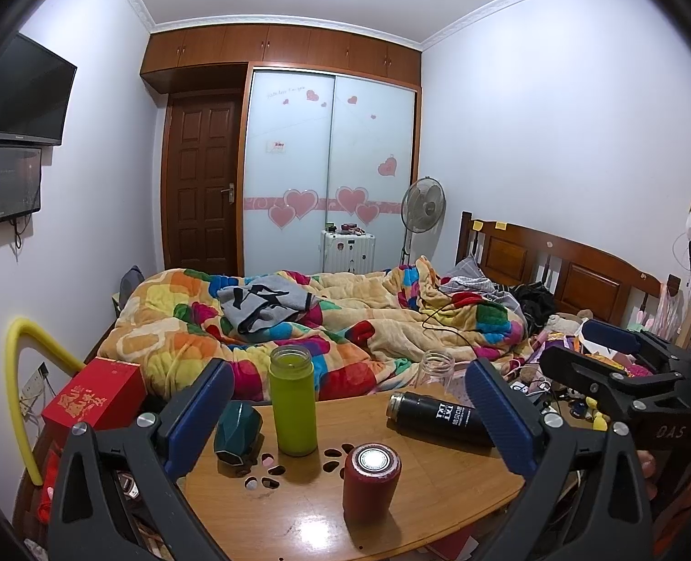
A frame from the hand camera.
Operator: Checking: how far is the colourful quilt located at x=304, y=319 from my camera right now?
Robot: Approximately 38.2 inches.
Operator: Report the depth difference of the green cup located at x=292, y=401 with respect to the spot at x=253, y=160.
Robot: Approximately -67.3 inches.
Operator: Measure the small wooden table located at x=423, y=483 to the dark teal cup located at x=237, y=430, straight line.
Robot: Approximately 11.4 inches.
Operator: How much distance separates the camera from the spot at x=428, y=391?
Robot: Approximately 21.9 inches.
